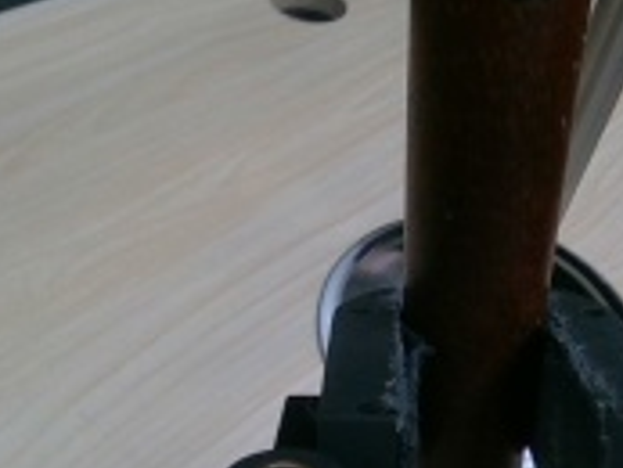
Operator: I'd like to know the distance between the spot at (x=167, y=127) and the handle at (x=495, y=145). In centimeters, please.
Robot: 35.5 cm.
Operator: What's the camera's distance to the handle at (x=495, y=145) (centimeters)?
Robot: 7.9 cm.
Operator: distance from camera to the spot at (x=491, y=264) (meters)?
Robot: 0.086 m.
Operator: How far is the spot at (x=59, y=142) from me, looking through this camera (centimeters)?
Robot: 40.3 cm.
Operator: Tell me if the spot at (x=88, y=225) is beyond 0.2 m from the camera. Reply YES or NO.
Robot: YES.
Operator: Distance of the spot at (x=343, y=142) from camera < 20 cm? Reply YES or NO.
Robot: NO.
